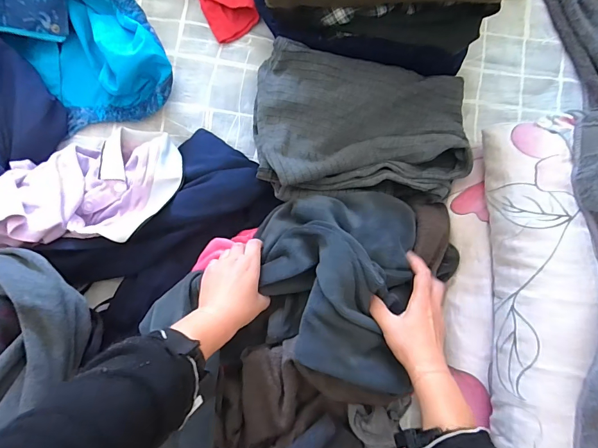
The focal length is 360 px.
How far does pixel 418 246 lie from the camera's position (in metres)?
0.47

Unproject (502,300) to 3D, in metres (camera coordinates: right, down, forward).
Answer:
(0.253, 0.095, 0.449)

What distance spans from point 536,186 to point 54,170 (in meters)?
0.61

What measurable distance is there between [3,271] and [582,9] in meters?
0.91

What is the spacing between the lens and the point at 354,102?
505 millimetres

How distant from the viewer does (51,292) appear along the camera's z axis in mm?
409

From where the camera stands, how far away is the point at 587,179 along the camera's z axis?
0.41 metres

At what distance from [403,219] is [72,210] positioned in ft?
1.44

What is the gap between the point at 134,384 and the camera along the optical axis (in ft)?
0.91

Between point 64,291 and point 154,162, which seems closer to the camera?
point 64,291

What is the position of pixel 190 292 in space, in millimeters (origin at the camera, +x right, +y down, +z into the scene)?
(-137, 87, 456)

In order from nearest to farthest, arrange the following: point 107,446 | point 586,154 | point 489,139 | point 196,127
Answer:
1. point 107,446
2. point 586,154
3. point 489,139
4. point 196,127

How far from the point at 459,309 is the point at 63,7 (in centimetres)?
69.3

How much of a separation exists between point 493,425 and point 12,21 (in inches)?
32.05

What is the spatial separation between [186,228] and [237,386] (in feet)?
0.72

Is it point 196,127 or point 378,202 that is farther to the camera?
point 196,127

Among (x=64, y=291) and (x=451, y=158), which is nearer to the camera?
(x=64, y=291)

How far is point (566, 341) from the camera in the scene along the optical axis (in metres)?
0.39

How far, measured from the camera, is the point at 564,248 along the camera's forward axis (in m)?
0.40

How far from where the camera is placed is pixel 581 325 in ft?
1.28

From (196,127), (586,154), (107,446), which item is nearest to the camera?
(107,446)

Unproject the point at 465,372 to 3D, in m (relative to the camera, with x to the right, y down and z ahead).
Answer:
(0.216, 0.192, 0.468)

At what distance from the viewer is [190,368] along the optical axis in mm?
317
